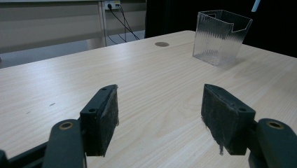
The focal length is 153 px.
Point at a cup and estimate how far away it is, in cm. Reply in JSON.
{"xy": [220, 37], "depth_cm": 34.7}
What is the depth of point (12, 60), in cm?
171.0
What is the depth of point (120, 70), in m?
0.350
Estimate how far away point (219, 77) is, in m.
0.338
